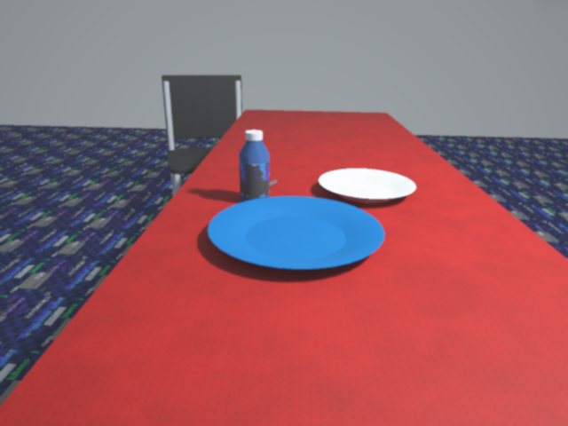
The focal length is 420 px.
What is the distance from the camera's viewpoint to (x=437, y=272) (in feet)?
1.842

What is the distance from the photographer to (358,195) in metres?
0.829

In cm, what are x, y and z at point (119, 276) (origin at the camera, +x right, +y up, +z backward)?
(-21.1, -8.1, -53.9)

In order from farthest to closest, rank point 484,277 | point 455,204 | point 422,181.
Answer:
point 422,181 → point 455,204 → point 484,277

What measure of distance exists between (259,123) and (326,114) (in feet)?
1.173

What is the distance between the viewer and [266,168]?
0.767 meters

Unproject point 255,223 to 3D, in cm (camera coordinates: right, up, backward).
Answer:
(-4.8, -1.7, -69.3)

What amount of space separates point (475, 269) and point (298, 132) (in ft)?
3.083

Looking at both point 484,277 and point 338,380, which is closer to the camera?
point 338,380

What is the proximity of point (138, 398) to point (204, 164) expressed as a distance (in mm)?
734

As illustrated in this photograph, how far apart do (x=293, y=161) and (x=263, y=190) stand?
0.314 m

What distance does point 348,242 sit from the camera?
62.9 centimetres

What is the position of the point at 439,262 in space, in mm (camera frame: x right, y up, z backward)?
(218, -69, -589)

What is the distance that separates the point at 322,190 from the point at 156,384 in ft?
1.865

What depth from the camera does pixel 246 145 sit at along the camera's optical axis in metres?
0.754

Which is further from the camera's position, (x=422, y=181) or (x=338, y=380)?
(x=422, y=181)

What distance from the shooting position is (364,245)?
1.976 feet

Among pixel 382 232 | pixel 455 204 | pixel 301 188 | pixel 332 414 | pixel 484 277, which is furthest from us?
pixel 301 188

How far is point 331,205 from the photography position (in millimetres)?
739

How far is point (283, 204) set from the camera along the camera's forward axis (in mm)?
748

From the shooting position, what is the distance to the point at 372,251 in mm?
569

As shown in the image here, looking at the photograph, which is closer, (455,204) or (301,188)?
(455,204)

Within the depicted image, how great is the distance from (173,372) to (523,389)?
0.314 m
